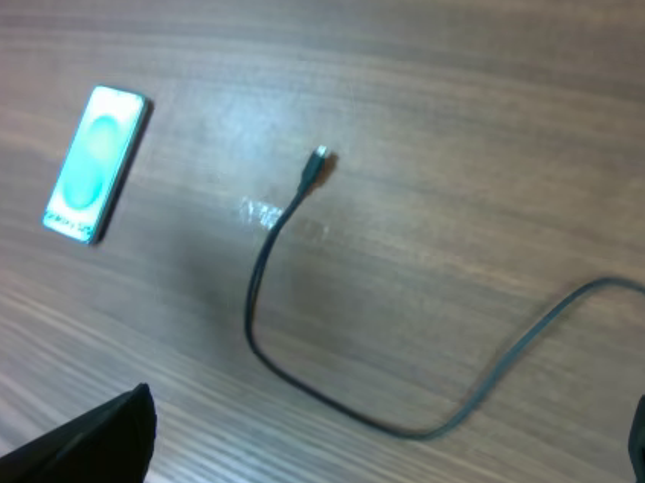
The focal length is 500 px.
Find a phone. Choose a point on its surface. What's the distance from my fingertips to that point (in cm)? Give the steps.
Where the fingertips would meet: at (391, 418), depth ≈ 9.5 cm
Phone: at (118, 108), depth ≈ 46.1 cm
Ahead = object depth - fingertip depth = 46.1 - 9.5 = 36.6 cm
Right of the fingertips ≈ -25.8 cm
Down from the fingertips ≈ -15.5 cm
Distance = √(ahead² + right² + down²) = √(36.6² + (-25.8)² + (-15.5)²) = 47.4 cm
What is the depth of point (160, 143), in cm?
45.0
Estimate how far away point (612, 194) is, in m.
0.332
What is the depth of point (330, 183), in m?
0.393
